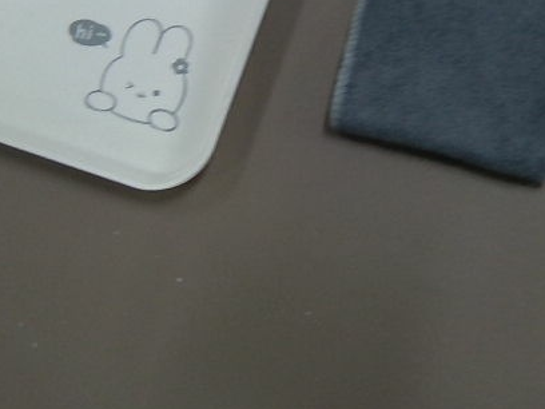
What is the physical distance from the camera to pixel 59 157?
0.37 metres

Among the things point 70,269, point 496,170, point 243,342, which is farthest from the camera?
point 70,269

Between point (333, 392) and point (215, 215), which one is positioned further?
point (215, 215)

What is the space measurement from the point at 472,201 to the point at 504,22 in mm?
100

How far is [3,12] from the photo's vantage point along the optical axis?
39.5 centimetres

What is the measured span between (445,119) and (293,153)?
0.09 metres

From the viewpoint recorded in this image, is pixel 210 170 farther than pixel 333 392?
Yes

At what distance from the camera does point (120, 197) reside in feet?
1.19

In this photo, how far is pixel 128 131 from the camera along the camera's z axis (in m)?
0.37

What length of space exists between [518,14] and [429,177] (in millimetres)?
102

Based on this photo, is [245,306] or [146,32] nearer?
[245,306]

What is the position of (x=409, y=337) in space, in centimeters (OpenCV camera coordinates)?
(7.1, 6.9, 32.4)

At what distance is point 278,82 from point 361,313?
0.452ft

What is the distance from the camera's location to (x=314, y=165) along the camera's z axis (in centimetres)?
34.4

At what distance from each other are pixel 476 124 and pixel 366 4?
0.09 m

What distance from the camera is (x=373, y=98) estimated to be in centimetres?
33.2

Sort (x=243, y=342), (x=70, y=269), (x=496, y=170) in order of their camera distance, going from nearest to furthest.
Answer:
(x=496, y=170) → (x=243, y=342) → (x=70, y=269)

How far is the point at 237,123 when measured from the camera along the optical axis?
14.02 inches

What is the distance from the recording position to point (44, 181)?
0.37 metres

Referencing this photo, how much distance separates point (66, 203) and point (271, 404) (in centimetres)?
16.3

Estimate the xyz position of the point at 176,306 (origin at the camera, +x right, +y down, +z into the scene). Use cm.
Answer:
(-5.2, 5.6, 34.9)

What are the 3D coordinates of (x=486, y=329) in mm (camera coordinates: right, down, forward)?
(110, 64, 317)

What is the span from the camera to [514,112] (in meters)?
0.32
